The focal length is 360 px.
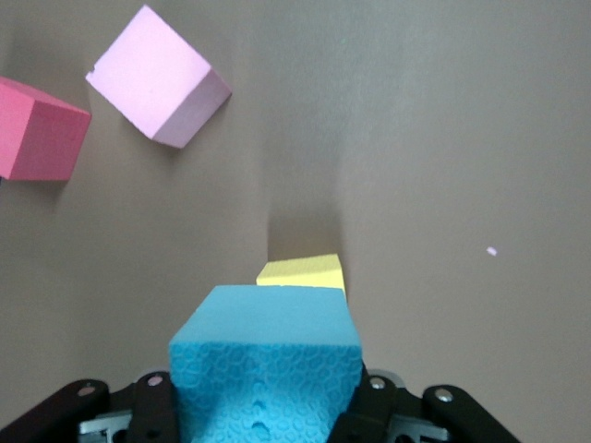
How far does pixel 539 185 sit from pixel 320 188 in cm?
17.7

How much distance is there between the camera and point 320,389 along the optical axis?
108 mm

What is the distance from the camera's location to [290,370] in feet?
0.351

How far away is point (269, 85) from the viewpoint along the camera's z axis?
0.288 m

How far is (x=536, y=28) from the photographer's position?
0.898 ft

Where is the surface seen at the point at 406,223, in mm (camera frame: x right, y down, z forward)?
(90, -1, 296)

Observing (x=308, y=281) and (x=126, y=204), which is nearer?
(x=308, y=281)

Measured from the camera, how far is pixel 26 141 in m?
0.247

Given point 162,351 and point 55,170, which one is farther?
point 162,351

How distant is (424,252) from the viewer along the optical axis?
29.8cm

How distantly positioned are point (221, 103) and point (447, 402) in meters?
0.263

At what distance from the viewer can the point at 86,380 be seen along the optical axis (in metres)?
0.110

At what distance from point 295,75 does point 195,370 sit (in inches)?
9.61

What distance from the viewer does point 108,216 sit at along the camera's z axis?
30.7 cm

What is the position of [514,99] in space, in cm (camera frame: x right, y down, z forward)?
(17.1, -10.0, 28.0)

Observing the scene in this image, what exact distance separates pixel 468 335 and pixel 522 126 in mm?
177

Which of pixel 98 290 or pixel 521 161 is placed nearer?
pixel 521 161
